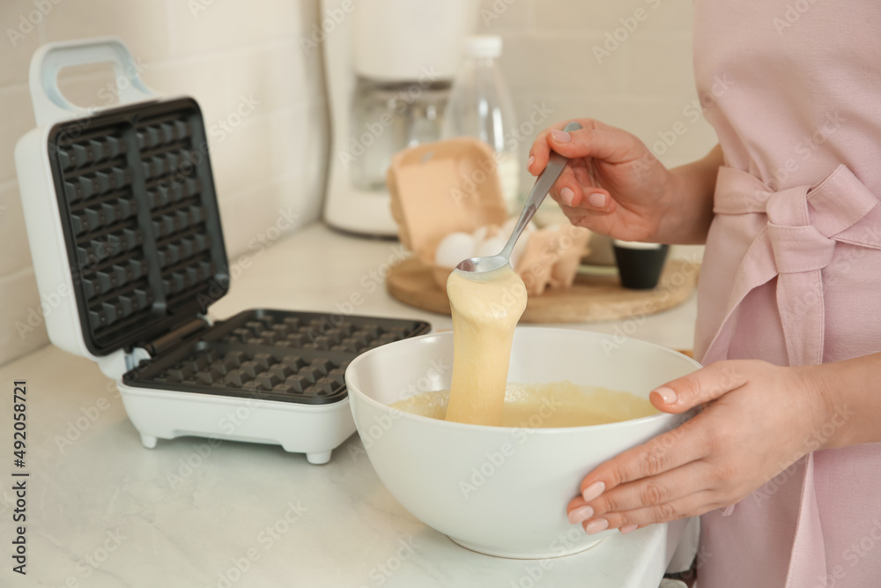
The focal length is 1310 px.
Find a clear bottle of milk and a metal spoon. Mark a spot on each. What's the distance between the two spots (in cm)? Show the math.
Clear bottle of milk: pixel (486, 109), depth ≈ 156.8 cm
Metal spoon: pixel (525, 216), depth ≈ 90.8 cm
Gap across the image ≈ 16.7 cm
Depth gap = 156.8 - 90.8 = 66.0 cm
Straight-line distance = √(gap across the image² + depth gap²) = √(16.7² + 66.0²) = 68.1 cm
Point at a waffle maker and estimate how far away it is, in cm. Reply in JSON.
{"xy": [170, 274], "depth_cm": 109.2}
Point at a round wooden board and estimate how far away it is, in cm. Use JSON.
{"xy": [558, 302], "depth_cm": 132.5}
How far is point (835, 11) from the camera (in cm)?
89.2
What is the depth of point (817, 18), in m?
0.897
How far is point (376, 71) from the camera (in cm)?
156.4
